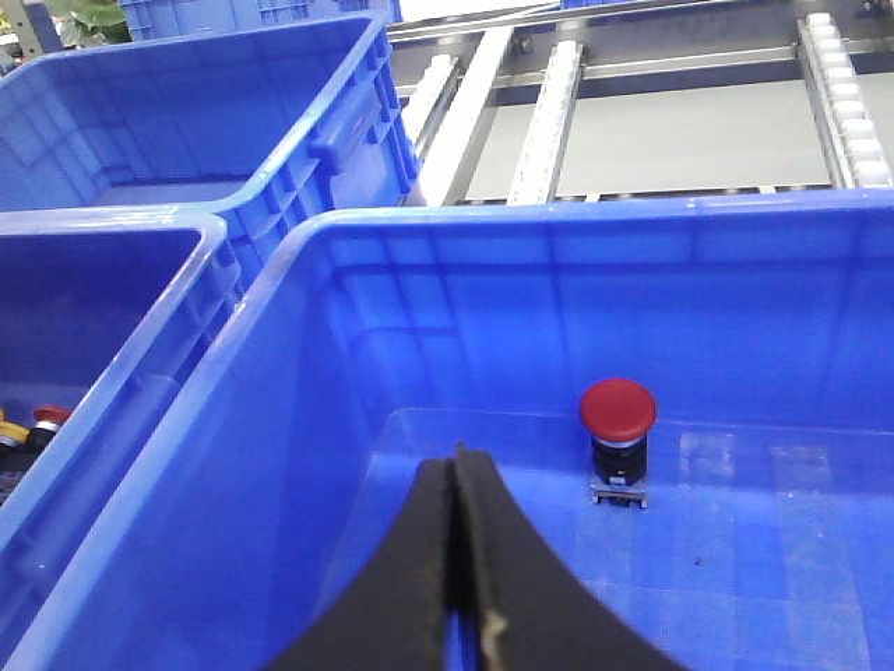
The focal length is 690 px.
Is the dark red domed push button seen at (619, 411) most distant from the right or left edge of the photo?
Left.

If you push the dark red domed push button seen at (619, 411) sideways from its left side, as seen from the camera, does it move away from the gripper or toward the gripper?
Away from the gripper.

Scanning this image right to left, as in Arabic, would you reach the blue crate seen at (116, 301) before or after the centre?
After.

